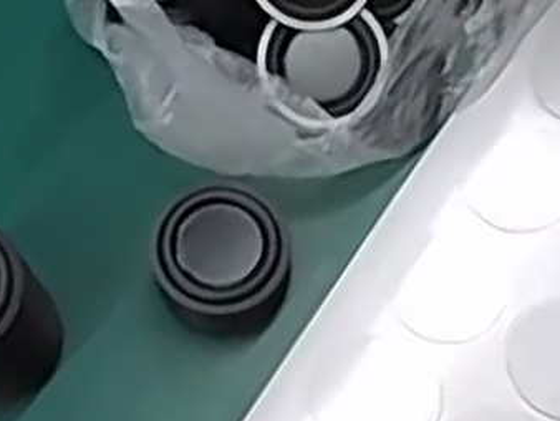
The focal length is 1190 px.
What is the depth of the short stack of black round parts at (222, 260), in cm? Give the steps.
Edges: (222, 185), (222, 336)
Real span: about 4.4 cm
Span in pixels = 336 - 185 = 151 px
Depth = focal length * real span / span in pixels = 1190 * 4.4 / 151 = 34.7 cm
